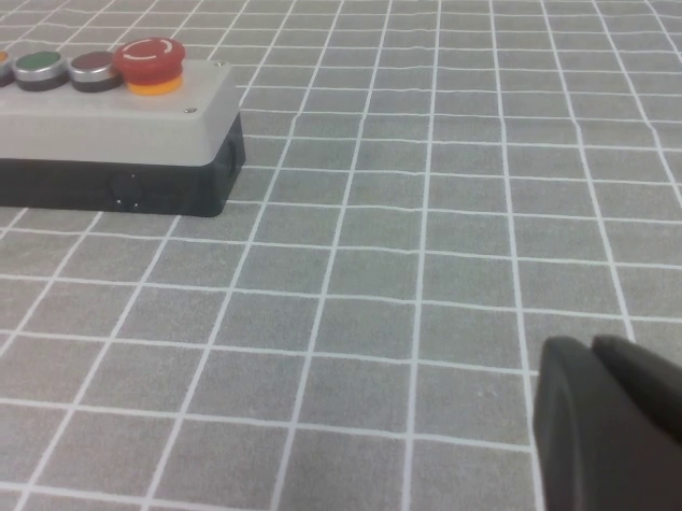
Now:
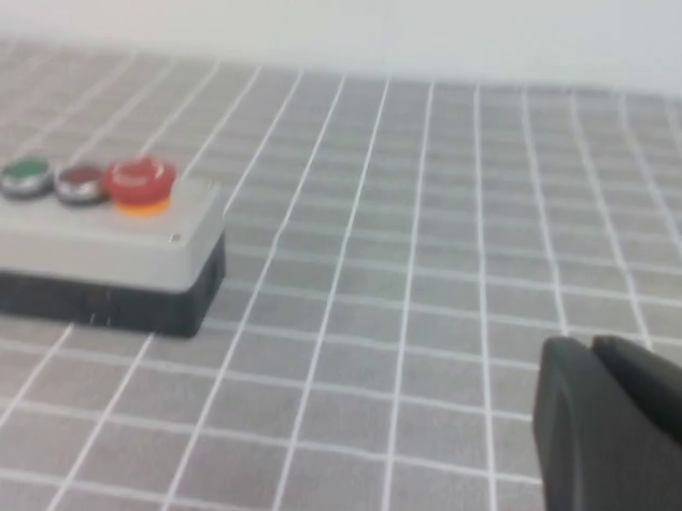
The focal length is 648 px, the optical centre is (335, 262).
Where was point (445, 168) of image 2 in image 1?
[462, 48]
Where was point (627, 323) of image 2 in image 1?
[654, 172]
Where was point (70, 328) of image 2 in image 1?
[99, 215]
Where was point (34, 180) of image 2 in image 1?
[48, 67]
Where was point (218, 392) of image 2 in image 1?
[247, 259]
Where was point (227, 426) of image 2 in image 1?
[257, 286]
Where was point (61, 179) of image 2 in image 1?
[74, 64]
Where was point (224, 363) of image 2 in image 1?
[250, 234]
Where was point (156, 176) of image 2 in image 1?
[165, 52]
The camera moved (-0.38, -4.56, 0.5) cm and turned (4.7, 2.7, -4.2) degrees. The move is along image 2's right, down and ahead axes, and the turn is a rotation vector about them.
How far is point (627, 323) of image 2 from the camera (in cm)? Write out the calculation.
Same point in image 1: (654, 172)
Lens distortion: small
Corrected for the turn = (654, 172) rotated by (-4.7, -2.7, 4.2) degrees = (619, 249)
Shift in y = 249 - 323 = -74 px
Pixels from centre = 249 - 262 = -13 px
Depth = (focal length * move down - pixels from centre * move ahead) / shift = (648 * (-4.56) - (-13) * 0.5) / (-74) = (-2954.88 - (-6.5)) / (-74) = -2948.38 / (-74) = 39.8 cm
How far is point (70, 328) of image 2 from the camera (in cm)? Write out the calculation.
Same point in image 1: (99, 215)
Lens distortion: small
Corrected for the turn = (99, 215) rotated by (-4.7, -2.7, 4.2) degrees = (67, 249)
Shift in y = 249 - 328 = -79 px
Pixels from centre = 249 - 262 = -13 px
Depth = (focal length * move down - pixels from centre * move ahead) / shift = (648 * (-4.56) - (-13) * 0.5) / (-79) = (-2954.88 - (-6.5)) / (-79) = -2948.38 / (-79) = 37.3 cm
